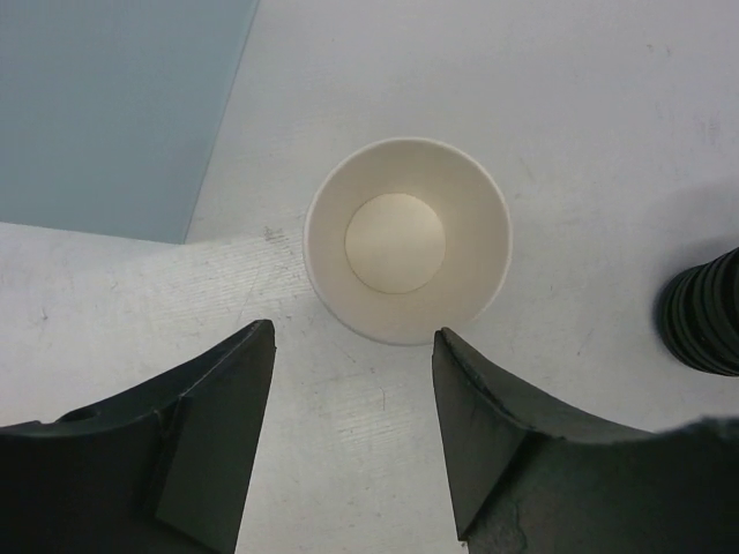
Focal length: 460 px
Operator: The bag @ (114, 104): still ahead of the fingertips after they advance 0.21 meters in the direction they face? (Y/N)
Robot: N.
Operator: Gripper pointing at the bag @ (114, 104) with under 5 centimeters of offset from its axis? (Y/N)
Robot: N.
